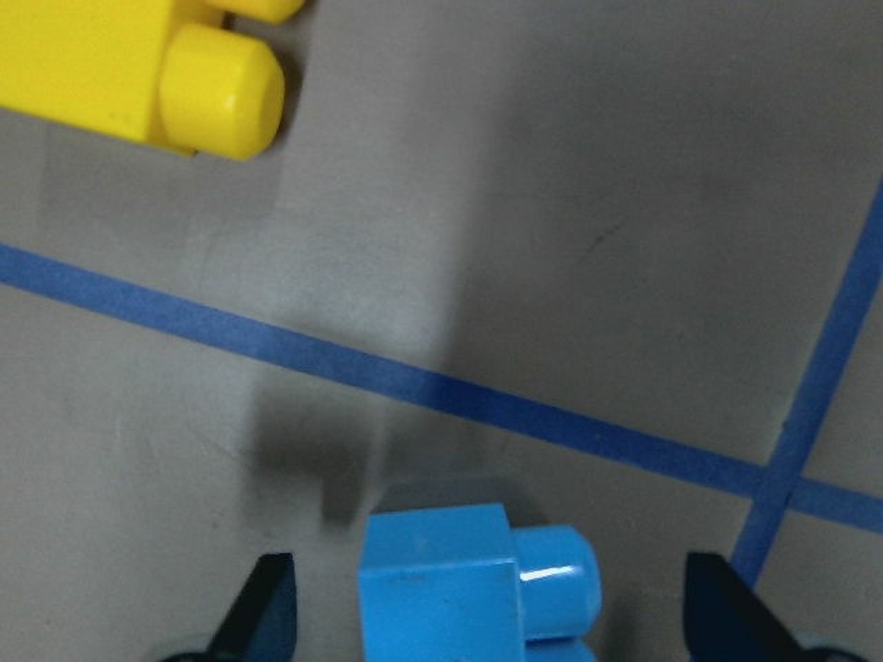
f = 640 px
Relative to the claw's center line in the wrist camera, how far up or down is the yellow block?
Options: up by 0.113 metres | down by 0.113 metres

up by 0.113 metres

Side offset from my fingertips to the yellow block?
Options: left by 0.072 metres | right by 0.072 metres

left by 0.072 metres

